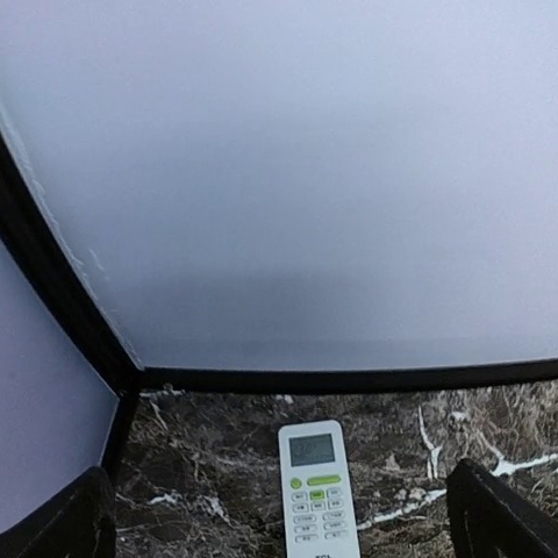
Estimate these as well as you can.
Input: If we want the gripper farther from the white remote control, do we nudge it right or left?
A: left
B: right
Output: A
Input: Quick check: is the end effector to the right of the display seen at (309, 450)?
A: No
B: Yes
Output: A
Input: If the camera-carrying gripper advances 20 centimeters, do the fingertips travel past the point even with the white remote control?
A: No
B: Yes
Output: B
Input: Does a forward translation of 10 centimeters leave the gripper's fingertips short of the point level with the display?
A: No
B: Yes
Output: B
